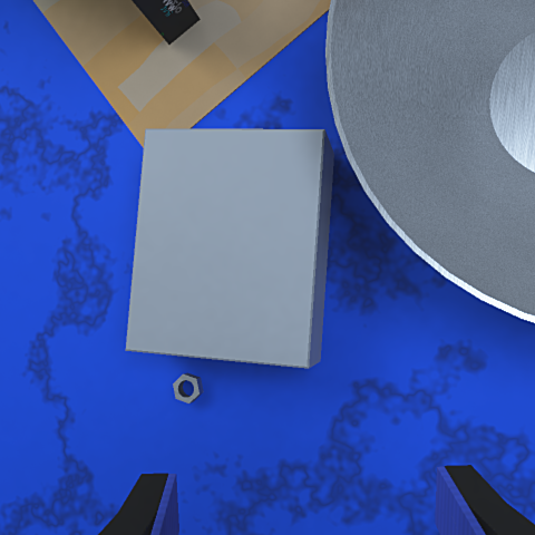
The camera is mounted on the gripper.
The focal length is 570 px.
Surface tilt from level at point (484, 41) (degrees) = 44
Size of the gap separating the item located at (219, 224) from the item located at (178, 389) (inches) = 0.5
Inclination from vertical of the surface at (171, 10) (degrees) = 0
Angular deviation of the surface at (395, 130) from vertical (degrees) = 44
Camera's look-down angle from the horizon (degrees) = 77
